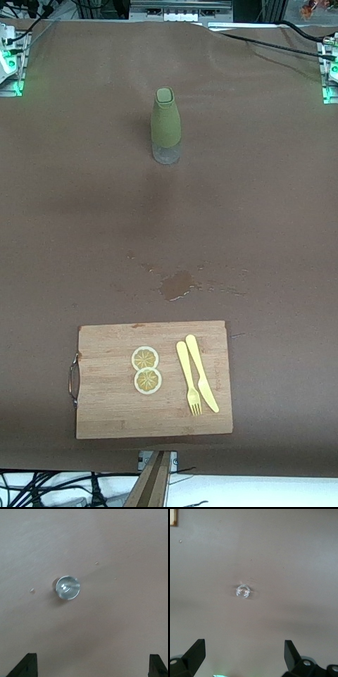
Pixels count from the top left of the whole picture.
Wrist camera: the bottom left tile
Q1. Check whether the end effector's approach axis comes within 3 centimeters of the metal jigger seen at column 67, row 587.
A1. no

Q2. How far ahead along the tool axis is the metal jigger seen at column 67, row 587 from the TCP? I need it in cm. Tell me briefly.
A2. Close to 22.8 centimeters.

